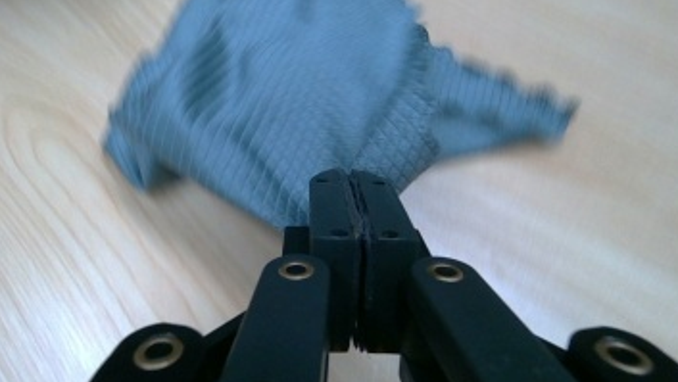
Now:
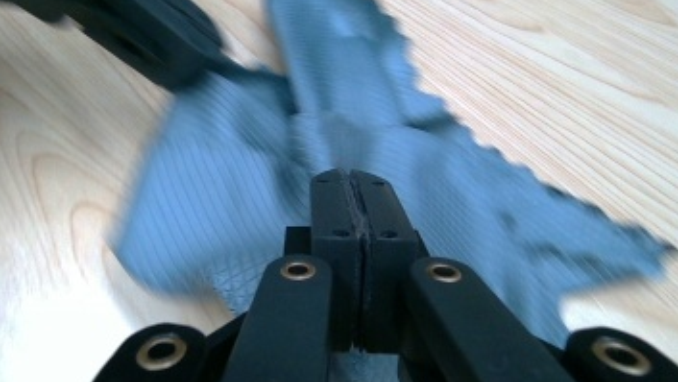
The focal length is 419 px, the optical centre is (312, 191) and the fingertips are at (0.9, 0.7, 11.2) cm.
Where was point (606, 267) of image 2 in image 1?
[509, 128]
